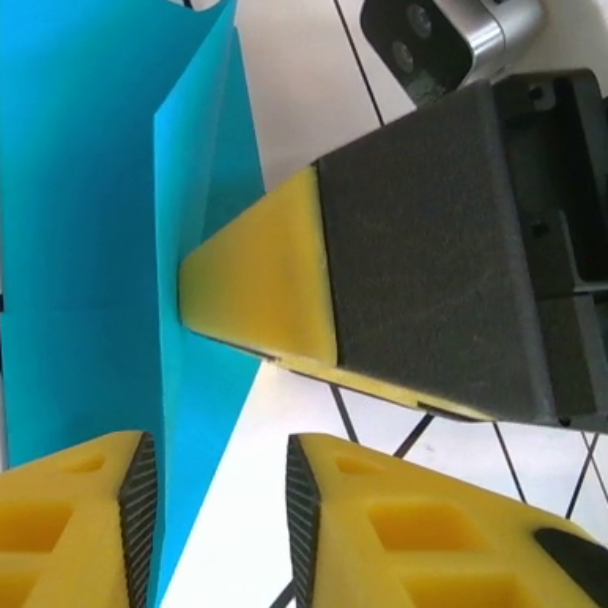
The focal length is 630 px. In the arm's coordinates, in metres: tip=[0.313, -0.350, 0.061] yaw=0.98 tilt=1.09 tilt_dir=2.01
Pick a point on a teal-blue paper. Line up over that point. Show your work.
Teal-blue paper: at (109, 191)
Spot straight below the gripper: (44, 469)
Gap right in the picture ≈ 0.009 m
Gap up in the picture ≈ 0.066 m
Picture right, in the arm's axes = (cos(yaw), sin(yaw)) = (cos(0.98), sin(0.98)) = (0.557, 0.830)
Picture up, in the arm's axes = (-sin(yaw), cos(yaw)) = (-0.830, 0.557)
Move = gap right × picture right + gap up × picture up = 0.009 × (0.557, 0.830) + 0.066 × (-0.830, 0.557) = (-0.050, 0.044) m
Goal = tip + move = (0.313, -0.350) + (-0.050, 0.044) = (0.263, -0.306) m
Length of the move = √((-0.050)² + 0.044²) = 0.067 m
Lined up already (within 0.02 m)? 0.067 ≥ 0.02, so no
